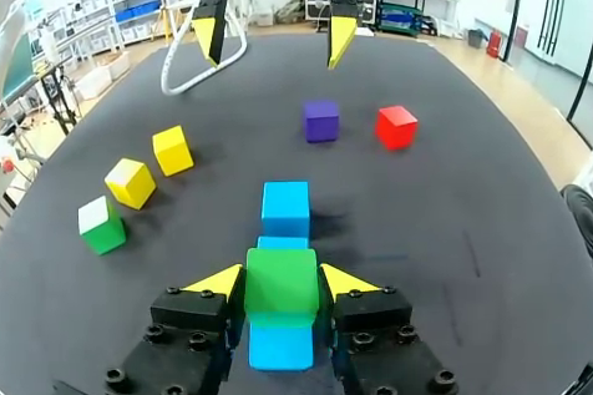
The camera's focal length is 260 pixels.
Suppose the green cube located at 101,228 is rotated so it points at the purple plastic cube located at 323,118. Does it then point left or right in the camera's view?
right
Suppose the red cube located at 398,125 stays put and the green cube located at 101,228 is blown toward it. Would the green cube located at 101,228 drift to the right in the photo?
yes
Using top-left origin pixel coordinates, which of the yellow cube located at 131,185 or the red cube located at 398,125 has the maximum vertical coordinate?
the yellow cube
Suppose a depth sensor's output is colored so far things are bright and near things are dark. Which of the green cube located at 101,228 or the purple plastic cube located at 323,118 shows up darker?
the green cube
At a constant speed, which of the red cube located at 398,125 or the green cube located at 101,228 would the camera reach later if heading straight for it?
the red cube
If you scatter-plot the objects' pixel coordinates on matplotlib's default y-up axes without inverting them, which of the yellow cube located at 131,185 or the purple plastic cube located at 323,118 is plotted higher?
the yellow cube
